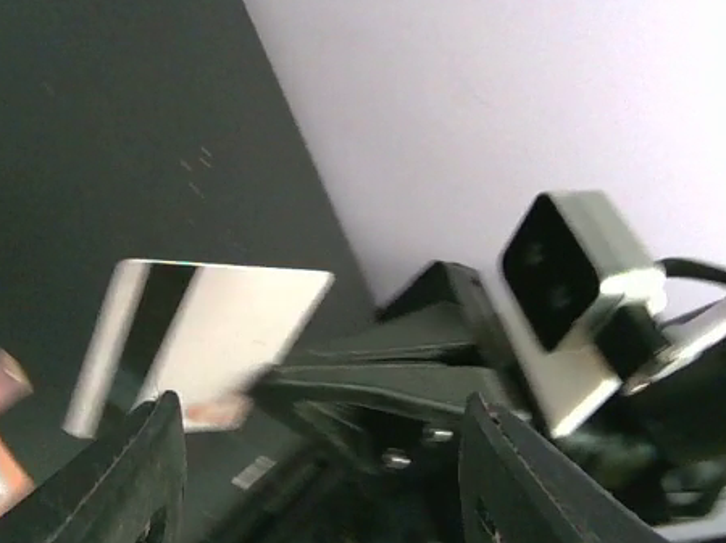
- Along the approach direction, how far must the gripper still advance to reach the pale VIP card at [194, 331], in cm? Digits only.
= 6
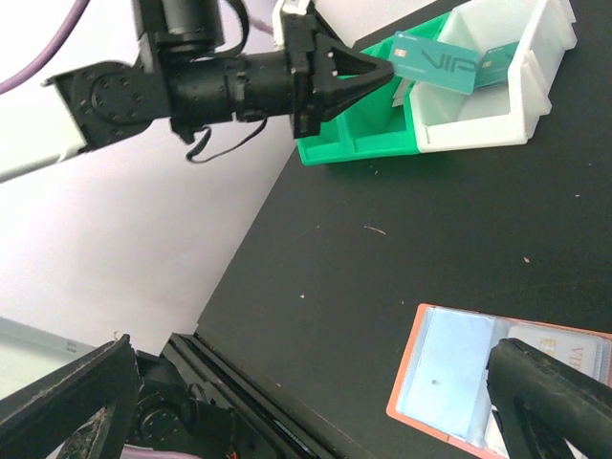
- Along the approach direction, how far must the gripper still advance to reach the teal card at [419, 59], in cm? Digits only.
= 32
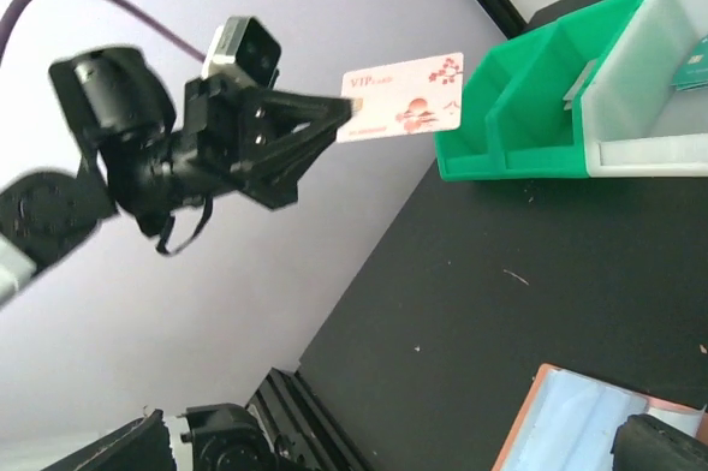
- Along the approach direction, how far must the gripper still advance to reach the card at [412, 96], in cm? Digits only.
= 25
